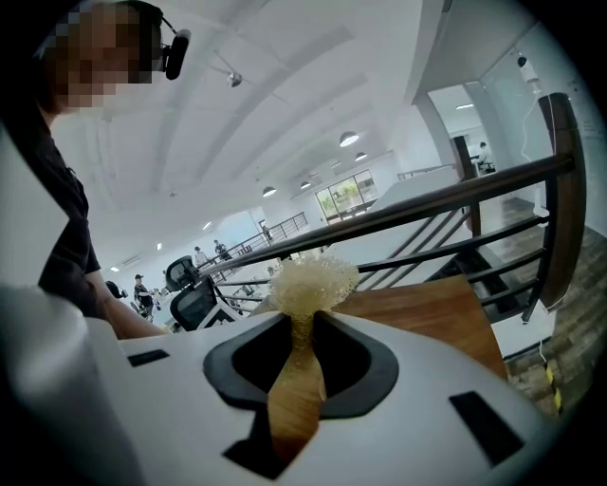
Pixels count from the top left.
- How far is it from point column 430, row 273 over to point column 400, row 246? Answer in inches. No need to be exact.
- 25 in.
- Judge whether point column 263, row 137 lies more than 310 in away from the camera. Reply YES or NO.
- NO.
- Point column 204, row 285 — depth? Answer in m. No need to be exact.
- 1.00 m.
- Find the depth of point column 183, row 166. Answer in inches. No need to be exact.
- 116 in.
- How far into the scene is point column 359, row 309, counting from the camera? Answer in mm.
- 473 mm.
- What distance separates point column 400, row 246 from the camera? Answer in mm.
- 1770 mm.
